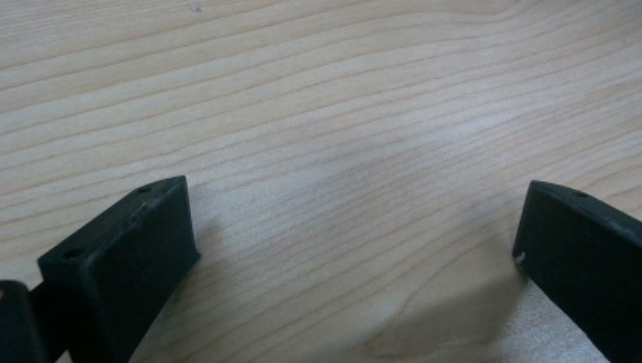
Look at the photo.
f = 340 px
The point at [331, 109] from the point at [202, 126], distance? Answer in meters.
About 0.045 metres

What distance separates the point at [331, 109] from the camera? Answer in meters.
About 0.119 metres

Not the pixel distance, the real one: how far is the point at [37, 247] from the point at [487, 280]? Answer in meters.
About 0.131 metres

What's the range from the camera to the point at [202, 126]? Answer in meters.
About 0.116 metres

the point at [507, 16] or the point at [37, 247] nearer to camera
The point at [37, 247]

